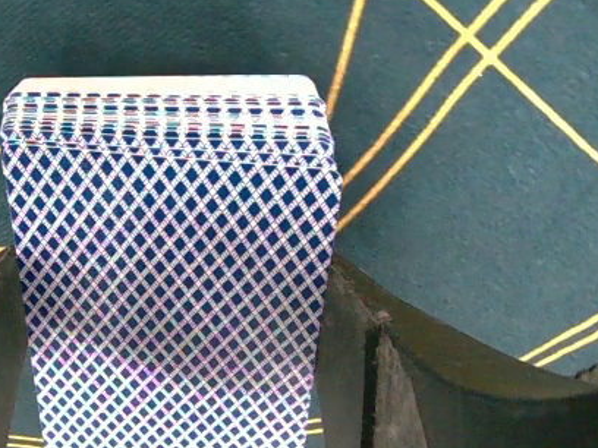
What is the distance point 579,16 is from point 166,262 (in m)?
0.10

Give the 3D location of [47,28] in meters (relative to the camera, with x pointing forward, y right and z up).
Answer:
(0.138, -0.058, 0.045)

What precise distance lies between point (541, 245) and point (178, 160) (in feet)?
0.32

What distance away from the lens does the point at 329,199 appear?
11.8cm

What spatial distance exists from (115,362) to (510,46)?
0.359 ft

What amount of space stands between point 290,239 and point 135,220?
0.03 m

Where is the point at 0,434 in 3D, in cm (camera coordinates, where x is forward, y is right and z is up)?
(11.3, -5.5, -3.9)

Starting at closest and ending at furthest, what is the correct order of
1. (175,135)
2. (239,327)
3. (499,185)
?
(175,135) < (239,327) < (499,185)

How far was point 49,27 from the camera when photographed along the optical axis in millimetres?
138

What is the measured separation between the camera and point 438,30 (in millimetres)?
139

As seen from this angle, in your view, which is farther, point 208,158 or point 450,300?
point 450,300

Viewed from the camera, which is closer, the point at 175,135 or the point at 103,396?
the point at 175,135

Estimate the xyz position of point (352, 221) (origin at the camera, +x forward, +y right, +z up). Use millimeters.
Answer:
(163, 13, 1)

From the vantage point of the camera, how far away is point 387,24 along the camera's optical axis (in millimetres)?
138

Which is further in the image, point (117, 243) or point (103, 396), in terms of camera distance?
point (103, 396)

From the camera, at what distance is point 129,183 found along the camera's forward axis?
0.376 feet

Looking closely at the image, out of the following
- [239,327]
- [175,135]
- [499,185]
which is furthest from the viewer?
[499,185]

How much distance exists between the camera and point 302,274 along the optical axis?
0.13 metres

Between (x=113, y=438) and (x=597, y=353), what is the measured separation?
130 mm

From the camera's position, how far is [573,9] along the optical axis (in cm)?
13.8

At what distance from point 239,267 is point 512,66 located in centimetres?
7.4

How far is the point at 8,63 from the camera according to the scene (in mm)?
143

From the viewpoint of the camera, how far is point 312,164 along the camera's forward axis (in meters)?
0.11
